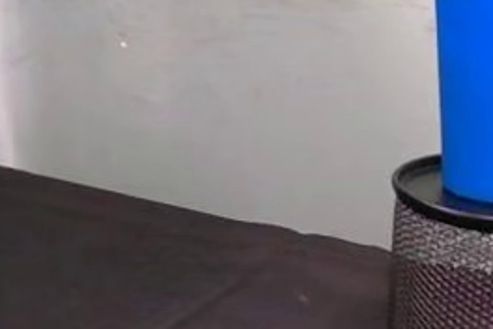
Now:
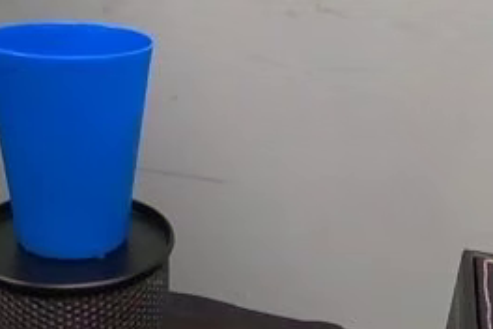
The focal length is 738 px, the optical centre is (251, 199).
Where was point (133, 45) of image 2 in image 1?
out of view
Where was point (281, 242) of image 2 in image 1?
out of view
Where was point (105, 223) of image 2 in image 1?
out of view
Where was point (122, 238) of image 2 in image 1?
out of view
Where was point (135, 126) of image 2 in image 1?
out of view
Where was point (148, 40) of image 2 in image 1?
out of view
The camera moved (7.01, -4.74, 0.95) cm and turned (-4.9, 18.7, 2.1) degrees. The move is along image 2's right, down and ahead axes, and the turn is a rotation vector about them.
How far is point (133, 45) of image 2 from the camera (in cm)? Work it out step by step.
Match in image 1: out of view, so can't triangulate
Estimated depth ≈ 28.8 cm
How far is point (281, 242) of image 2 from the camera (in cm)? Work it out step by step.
Match in image 1: out of view, so can't triangulate
Estimated depth ≈ 76.4 cm
